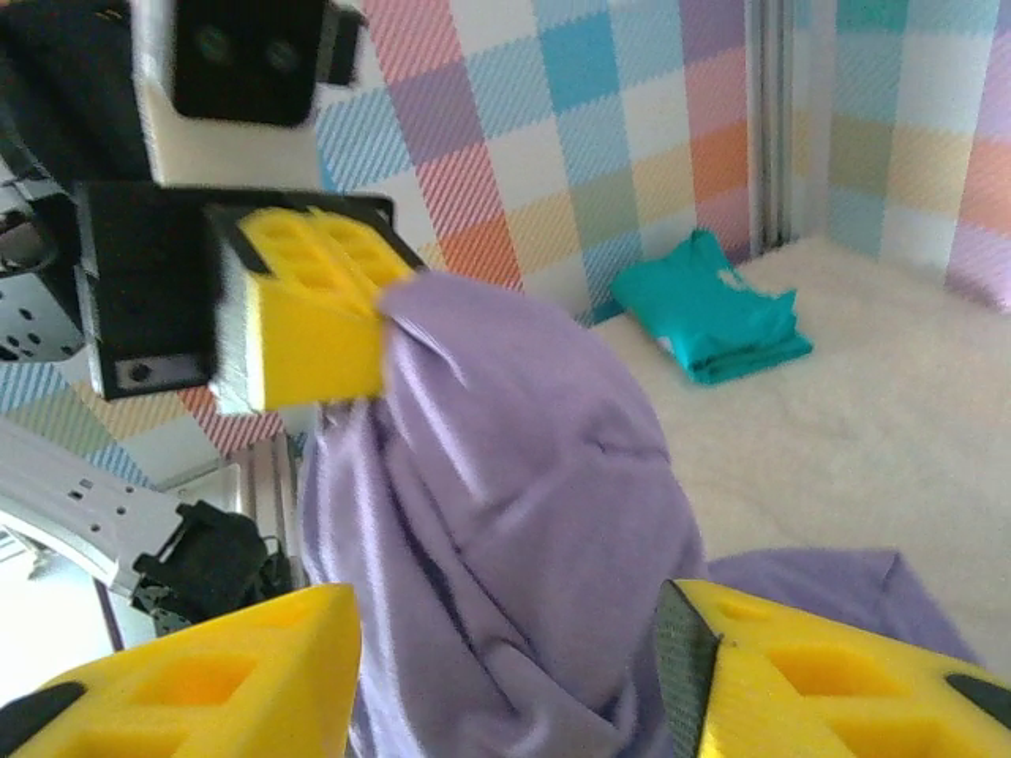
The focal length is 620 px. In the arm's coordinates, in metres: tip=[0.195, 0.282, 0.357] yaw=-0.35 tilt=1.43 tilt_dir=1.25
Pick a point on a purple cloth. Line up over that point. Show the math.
Purple cloth: at (499, 509)
Spot straight below the gripper: (551, 730)
Gap right in the image ~ -0.003 m
Gap up in the image ~ 0.028 m
Image right, in the arm's axes = (cos(yaw), sin(yaw)) = (cos(-0.35), sin(-0.35)) = (0.939, -0.343)
Image up, in the arm's axes = (-sin(yaw), cos(yaw)) = (0.343, 0.939)
Move = gap right * image right + gap up * image up = -0.003 * (0.939, -0.343) + 0.028 * (0.343, 0.939) = (0.007, 0.027) m
Goal = tip + move = (0.195, 0.282) + (0.007, 0.027) = (0.202, 0.309) m
Length of the move = sqrt(0.007**2 + 0.027**2) = 0.028 m
Lined up to begin with (within 0.02 m)? 0.028 >= 0.02, so no
